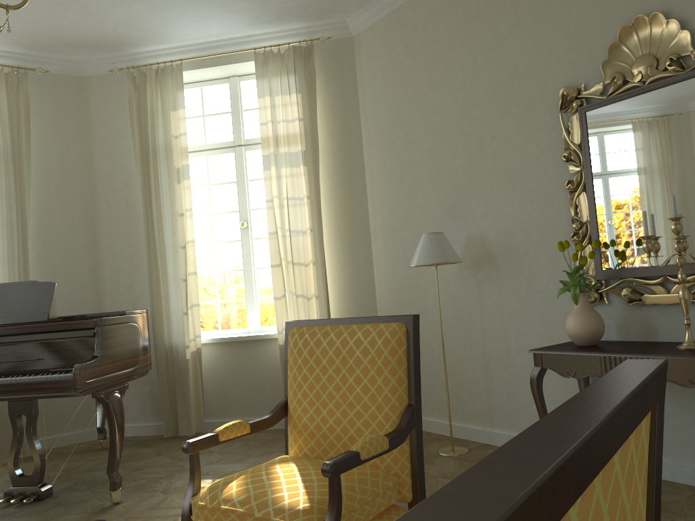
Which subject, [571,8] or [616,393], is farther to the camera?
[571,8]

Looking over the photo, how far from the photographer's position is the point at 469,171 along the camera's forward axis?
14.5ft

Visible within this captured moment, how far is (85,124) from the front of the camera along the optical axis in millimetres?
5865

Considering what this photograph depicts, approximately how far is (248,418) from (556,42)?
3983mm

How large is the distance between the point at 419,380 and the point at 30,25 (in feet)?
15.3

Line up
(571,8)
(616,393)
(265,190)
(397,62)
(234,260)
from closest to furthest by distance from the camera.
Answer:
(616,393) < (571,8) < (397,62) < (265,190) < (234,260)

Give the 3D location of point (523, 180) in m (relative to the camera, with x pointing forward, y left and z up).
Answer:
(4.04, -1.18, 0.54)

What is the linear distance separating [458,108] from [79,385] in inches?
125

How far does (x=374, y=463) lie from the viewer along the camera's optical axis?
2.22 metres

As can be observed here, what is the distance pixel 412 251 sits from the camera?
16.3 feet

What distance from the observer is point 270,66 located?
5408 millimetres

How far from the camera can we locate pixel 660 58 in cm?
327

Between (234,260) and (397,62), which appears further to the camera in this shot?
(234,260)

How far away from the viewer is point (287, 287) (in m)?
5.42

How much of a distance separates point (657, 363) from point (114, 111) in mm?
5963

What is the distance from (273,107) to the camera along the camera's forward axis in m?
5.38

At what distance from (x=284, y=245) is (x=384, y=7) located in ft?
7.18

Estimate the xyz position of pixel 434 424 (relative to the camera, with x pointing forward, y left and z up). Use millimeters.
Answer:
(4804, -691, -1308)

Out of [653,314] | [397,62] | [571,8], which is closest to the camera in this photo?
[653,314]

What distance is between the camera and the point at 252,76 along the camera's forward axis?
5.93m

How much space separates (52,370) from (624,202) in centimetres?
353

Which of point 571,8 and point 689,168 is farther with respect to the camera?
point 571,8

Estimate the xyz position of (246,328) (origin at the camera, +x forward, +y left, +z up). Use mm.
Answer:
(5851, 980, -663)
